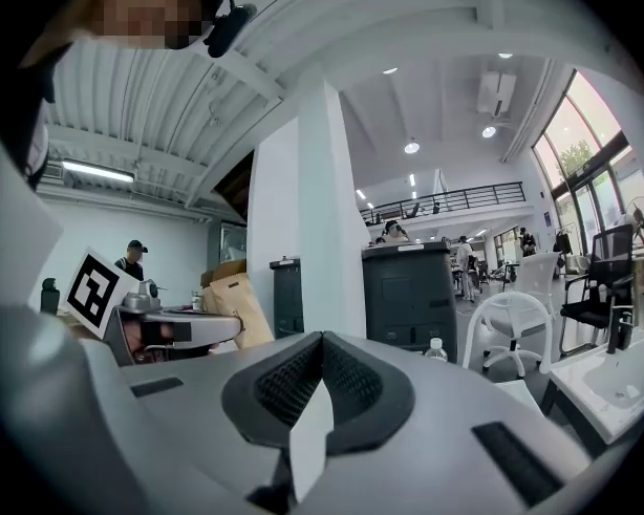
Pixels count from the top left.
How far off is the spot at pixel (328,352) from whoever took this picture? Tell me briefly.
0.3ft or so.
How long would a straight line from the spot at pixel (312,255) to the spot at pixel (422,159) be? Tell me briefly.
Just about 20.4ft.
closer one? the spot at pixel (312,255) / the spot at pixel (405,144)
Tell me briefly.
The spot at pixel (312,255), by the look of it.
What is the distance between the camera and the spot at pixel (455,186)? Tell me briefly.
13.9ft from the camera.
